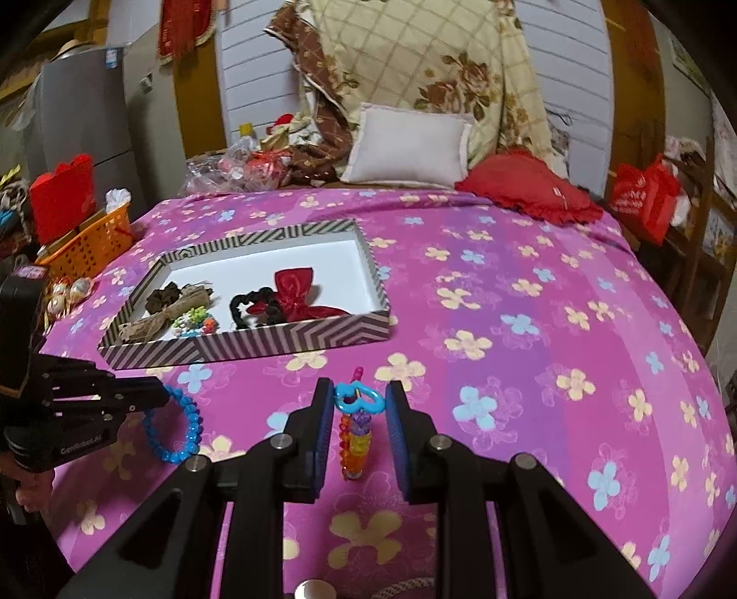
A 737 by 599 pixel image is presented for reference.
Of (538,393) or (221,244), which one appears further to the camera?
(221,244)

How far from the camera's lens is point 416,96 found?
78.6 centimetres

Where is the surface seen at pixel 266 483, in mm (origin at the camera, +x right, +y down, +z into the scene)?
(-21, 40, 56)

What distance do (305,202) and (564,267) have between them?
0.53m

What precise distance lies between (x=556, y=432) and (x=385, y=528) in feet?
0.49

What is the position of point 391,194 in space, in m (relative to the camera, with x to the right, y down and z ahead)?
(0.084, -0.285, 0.619)

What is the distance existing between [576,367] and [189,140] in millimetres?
1757

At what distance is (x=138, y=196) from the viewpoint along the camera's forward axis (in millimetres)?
1112

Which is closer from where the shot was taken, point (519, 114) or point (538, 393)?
point (538, 393)

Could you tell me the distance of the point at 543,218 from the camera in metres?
0.50

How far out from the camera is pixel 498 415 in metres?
0.19

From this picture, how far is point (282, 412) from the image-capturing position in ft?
0.68

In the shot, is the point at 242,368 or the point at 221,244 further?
the point at 221,244

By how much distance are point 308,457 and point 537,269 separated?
1.330 feet

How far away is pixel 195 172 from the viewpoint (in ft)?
2.60

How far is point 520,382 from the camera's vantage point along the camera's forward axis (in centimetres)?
20.9

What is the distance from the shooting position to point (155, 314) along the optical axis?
275mm
